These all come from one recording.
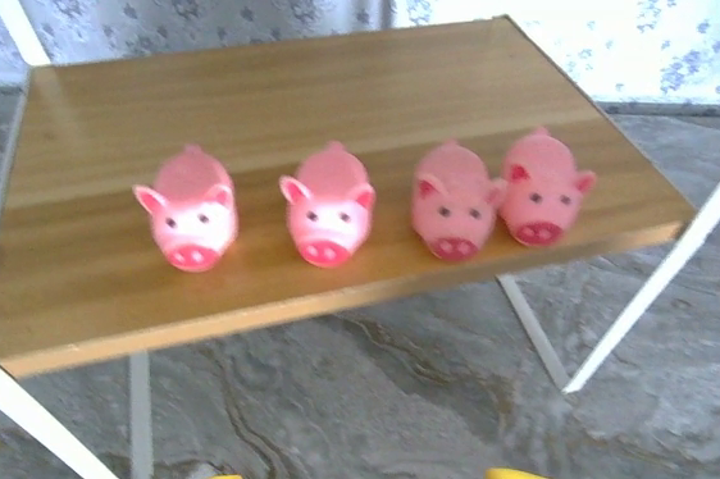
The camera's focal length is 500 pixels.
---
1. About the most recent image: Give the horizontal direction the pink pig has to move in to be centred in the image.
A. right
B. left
B.
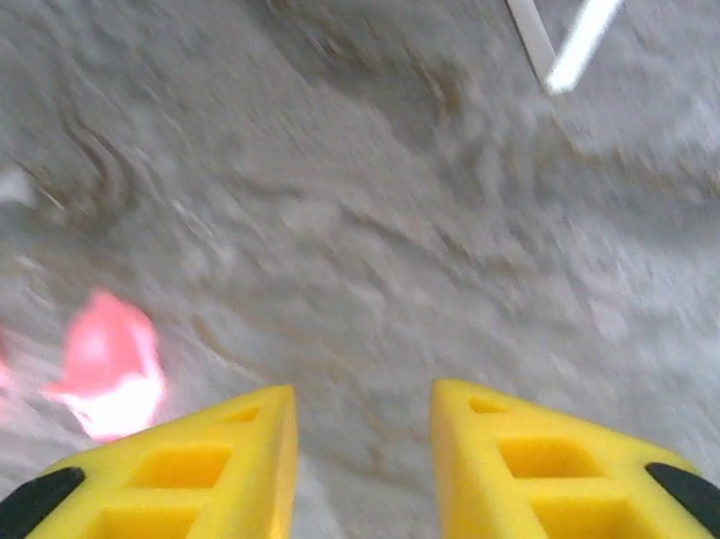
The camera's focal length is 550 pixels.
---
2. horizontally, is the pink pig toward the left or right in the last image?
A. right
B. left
B.
